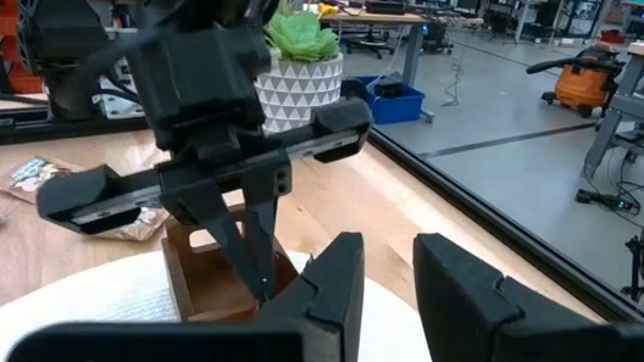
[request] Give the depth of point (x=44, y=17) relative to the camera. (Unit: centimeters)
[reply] Around 44.3 centimeters.
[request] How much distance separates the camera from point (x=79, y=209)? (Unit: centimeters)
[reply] Around 20.5 centimeters.
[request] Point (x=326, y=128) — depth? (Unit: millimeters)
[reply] Around 227 millimeters.
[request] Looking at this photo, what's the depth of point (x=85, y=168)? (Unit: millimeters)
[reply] Around 467 millimeters.
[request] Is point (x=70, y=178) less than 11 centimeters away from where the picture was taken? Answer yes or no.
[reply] No.
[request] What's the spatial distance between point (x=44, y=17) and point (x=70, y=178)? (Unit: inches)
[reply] Around 13.4 inches.
